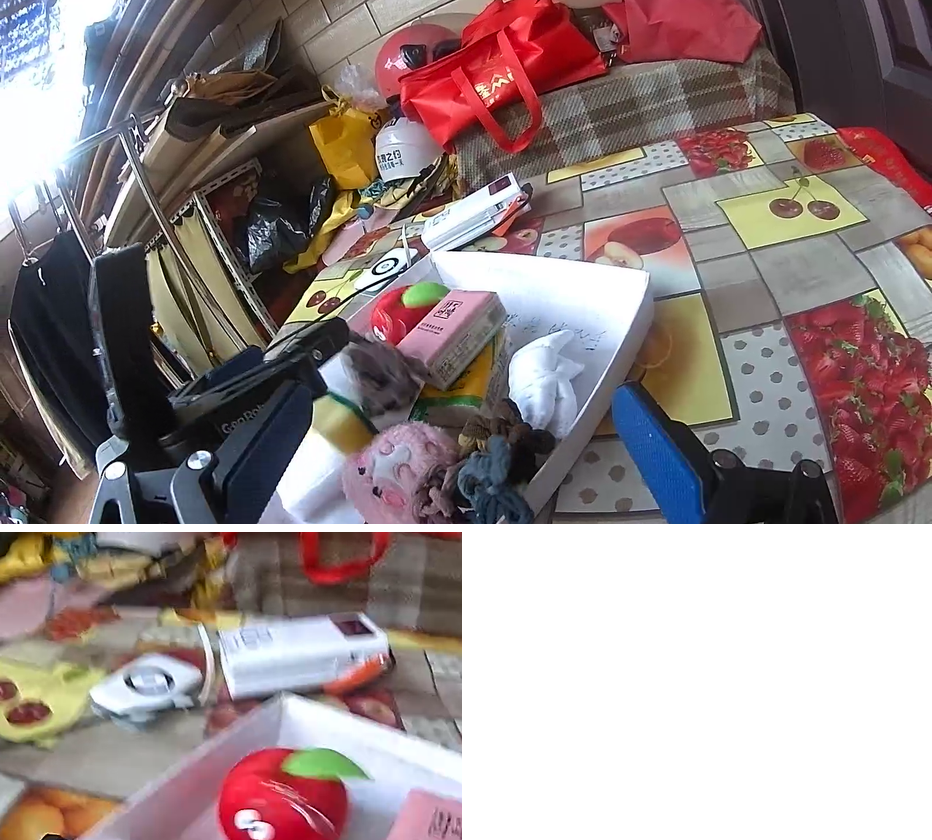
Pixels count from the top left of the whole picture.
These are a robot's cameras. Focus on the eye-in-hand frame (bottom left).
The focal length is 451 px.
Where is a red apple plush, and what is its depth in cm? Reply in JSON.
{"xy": [281, 809], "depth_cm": 20.3}
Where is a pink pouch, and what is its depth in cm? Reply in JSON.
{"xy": [439, 834], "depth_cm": 18.0}
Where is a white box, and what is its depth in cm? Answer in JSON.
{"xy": [300, 655], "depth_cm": 38.1}
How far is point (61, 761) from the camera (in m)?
0.283
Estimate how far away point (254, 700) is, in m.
0.382
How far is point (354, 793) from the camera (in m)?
0.284
